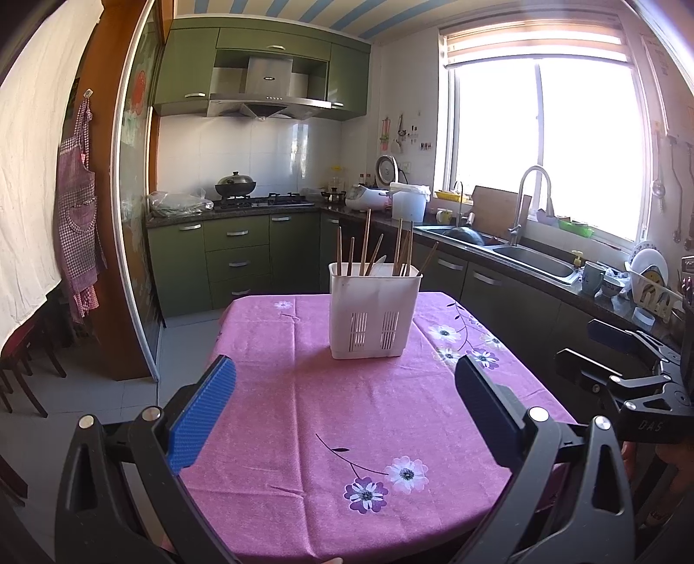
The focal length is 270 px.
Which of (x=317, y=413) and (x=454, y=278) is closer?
(x=317, y=413)

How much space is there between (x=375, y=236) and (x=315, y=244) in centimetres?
72.8

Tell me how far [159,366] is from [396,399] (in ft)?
5.02

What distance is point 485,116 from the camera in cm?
131.5

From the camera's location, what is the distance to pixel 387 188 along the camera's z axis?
71.39 inches

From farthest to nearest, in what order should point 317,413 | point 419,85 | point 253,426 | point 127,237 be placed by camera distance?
point 419,85 > point 127,237 > point 317,413 > point 253,426

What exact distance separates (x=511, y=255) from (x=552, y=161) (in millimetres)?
653

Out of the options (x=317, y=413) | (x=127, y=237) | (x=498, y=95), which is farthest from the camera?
(x=498, y=95)

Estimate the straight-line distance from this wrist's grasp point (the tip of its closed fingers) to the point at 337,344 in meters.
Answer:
0.31

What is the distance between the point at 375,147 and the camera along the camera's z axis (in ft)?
6.76

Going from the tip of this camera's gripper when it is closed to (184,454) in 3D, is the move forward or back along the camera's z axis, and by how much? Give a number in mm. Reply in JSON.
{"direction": "back", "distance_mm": 69}

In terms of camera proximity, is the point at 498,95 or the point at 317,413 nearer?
the point at 317,413

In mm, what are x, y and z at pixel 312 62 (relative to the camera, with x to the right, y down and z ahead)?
(-266, -1850, 1643)

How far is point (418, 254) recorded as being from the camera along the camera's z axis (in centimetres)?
118.0

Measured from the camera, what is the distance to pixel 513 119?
1150 mm

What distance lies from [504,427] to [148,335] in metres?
1.66

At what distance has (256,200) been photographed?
6.496 ft

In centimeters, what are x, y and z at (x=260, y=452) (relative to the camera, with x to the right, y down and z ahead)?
(-10.2, 20.3, 26.6)

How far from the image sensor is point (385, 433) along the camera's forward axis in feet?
1.01

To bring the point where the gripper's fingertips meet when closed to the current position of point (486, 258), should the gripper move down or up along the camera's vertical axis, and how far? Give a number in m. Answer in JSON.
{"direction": "up", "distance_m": 0.127}

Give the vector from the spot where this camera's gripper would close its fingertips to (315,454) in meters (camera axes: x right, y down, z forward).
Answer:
(-0.034, 0.169, 0.143)

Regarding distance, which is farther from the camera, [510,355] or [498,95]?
[498,95]

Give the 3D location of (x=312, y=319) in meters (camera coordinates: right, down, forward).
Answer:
(-0.070, 0.077, 0.575)

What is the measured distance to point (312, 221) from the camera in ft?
6.42

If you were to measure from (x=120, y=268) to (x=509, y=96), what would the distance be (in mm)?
2323

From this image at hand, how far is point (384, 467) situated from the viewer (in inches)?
10.16

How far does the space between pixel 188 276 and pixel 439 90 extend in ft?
7.17
